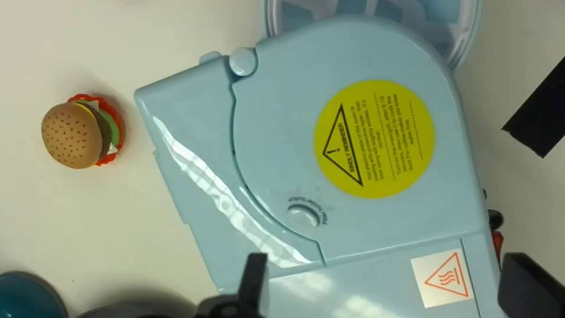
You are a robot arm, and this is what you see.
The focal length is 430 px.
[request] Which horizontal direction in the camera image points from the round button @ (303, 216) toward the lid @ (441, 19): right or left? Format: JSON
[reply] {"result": "right"}
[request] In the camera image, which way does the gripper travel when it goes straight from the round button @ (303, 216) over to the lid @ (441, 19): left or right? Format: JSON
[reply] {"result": "right"}
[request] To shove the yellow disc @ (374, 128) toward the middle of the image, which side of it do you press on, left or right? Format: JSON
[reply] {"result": "right"}
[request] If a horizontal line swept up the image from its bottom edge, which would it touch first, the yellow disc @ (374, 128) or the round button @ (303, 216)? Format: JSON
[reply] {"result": "the round button"}
